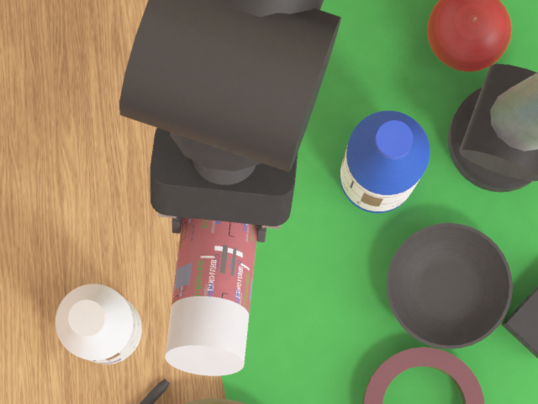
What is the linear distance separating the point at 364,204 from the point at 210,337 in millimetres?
332

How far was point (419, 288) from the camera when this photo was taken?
159.9 centimetres

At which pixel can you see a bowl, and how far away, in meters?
(449, 285), 1.599 meters

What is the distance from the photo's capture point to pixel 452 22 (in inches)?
61.60

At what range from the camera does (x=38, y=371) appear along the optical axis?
1595 mm

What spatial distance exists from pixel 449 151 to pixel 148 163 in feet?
0.92

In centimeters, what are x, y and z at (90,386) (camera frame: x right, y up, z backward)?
(-16.5, -17.0, -159.3)

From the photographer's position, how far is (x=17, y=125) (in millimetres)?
1623

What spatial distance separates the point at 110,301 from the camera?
145.7 centimetres

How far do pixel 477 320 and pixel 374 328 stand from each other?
0.10 m

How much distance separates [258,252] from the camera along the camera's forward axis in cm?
160.7

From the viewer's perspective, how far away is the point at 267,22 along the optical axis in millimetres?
1103

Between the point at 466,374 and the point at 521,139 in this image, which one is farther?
the point at 466,374

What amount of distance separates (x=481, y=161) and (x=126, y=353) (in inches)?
14.16

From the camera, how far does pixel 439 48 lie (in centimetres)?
158.0

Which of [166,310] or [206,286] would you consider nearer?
[206,286]

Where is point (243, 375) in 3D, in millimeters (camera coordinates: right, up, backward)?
(-24, -160, -1593)

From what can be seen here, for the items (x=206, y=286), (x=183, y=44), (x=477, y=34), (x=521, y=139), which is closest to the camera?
(x=183, y=44)
